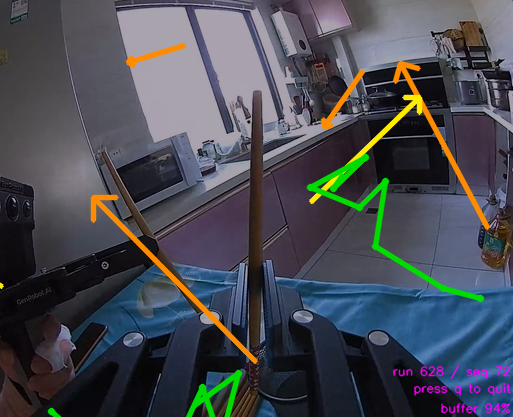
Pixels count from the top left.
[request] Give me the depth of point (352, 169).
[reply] 2.07 m.
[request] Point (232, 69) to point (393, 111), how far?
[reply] 1.51 m.
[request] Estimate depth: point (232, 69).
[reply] 1.97 m.
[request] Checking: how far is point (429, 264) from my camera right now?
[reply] 1.23 m.
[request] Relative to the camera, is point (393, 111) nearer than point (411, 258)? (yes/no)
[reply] No.
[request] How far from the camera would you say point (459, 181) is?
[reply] 1.67 m.
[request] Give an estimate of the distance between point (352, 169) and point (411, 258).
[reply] 1.00 m.
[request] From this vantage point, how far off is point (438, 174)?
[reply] 1.80 m.
